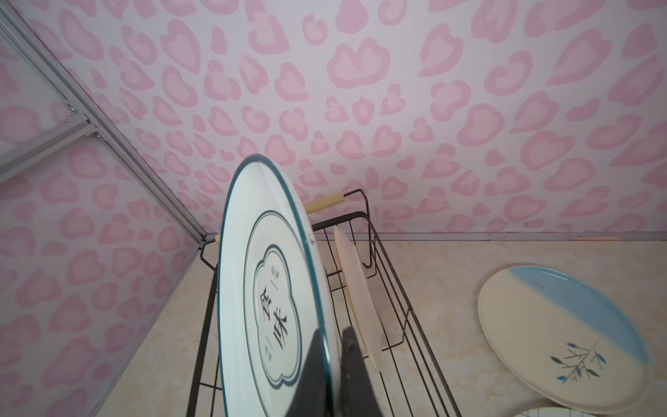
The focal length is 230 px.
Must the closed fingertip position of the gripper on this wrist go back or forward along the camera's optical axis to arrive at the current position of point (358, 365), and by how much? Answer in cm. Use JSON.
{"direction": "back", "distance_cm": 2.4}

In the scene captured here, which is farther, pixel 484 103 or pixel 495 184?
pixel 495 184

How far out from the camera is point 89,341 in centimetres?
53.1

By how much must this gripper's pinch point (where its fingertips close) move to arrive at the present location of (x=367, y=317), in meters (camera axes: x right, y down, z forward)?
(0.048, 0.081, 0.212)

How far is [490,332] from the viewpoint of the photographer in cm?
40.2

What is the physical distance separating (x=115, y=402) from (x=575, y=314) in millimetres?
881

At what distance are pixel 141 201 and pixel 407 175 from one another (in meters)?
0.701

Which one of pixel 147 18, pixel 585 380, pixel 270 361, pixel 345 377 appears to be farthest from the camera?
pixel 147 18

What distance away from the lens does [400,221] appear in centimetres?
58.5

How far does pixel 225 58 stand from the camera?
0.415 m

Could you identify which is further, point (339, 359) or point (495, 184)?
point (495, 184)

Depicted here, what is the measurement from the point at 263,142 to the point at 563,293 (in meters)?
0.629

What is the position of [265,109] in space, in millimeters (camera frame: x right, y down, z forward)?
(-131, -186, 462)

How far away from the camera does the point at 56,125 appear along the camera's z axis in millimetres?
482

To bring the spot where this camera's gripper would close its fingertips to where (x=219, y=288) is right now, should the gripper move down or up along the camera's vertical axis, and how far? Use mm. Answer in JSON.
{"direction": "down", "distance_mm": 20}

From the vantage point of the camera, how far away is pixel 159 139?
563 millimetres

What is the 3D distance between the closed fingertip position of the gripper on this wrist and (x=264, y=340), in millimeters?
97

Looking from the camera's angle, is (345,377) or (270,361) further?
(270,361)

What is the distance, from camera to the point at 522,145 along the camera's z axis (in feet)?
1.337

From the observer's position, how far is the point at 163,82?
18.29 inches

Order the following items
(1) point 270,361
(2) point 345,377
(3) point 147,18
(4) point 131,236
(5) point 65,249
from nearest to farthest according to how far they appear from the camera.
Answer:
(2) point 345,377 < (1) point 270,361 < (3) point 147,18 < (5) point 65,249 < (4) point 131,236

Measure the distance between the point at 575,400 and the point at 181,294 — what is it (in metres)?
0.806

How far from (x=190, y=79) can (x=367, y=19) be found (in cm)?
34.3

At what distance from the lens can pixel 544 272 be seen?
43.6cm

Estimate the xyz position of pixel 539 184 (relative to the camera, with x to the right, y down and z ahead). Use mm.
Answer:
(400, -47, 448)

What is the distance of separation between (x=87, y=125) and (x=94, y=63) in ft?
0.425

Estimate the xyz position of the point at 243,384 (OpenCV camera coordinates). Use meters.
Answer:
(-0.072, 0.134, 0.191)
